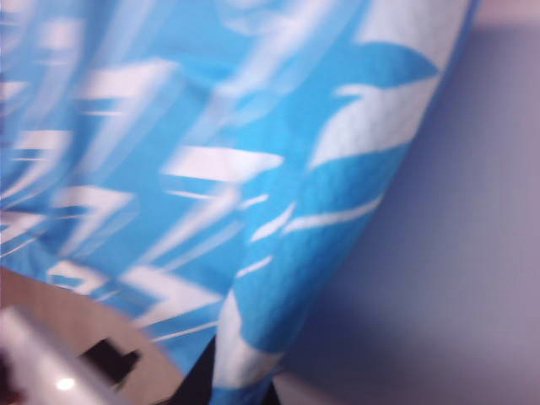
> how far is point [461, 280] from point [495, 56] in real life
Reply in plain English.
The vector from point [495, 56] to point [461, 280] has a length of 2.5in.
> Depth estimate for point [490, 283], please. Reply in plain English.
The camera sees point [490, 283] at a depth of 4.4in.
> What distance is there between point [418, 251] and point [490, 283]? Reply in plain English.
Point [418, 251] and point [490, 283] are 0.9in apart.
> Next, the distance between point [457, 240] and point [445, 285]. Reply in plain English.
Point [457, 240] and point [445, 285] sit about 0.6in from each other.
